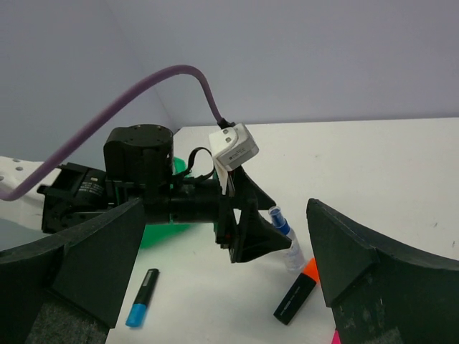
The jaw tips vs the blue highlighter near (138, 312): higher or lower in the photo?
higher
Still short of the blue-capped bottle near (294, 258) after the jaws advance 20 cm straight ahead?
no
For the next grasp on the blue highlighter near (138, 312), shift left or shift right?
left
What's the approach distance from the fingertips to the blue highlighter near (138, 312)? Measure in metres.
0.04 m
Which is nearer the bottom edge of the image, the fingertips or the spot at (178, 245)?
the spot at (178, 245)
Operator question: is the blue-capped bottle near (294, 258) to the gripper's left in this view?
no
